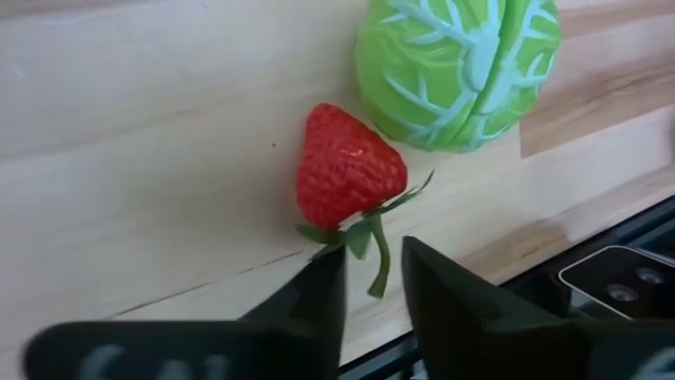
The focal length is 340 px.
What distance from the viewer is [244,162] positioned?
3.90 inches

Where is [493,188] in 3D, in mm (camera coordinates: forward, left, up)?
(140, -62, 2)

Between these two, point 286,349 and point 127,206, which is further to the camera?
point 127,206

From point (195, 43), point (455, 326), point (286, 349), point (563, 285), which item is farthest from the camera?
point (563, 285)

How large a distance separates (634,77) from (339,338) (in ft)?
0.60

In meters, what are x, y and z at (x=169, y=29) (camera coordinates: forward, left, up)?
(0.085, 0.043, 0.041)

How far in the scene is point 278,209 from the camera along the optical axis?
0.11 metres

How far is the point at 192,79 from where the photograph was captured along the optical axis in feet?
0.29

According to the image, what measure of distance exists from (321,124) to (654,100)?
0.18m

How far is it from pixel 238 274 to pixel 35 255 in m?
0.05

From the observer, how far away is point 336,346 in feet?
0.26

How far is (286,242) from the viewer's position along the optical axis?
4.33 inches

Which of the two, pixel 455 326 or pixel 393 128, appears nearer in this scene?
pixel 455 326

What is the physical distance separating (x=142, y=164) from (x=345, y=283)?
6.2 centimetres

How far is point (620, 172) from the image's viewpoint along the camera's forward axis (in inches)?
6.77

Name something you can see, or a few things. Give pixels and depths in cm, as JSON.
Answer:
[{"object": "green stalk", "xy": [383, 255], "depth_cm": 11.1}, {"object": "green cabbage", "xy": [459, 63], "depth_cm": 7.6}, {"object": "red strawberry", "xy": [348, 168], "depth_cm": 8.4}]

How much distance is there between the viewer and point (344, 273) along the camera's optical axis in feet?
0.28

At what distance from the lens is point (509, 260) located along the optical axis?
0.15 meters
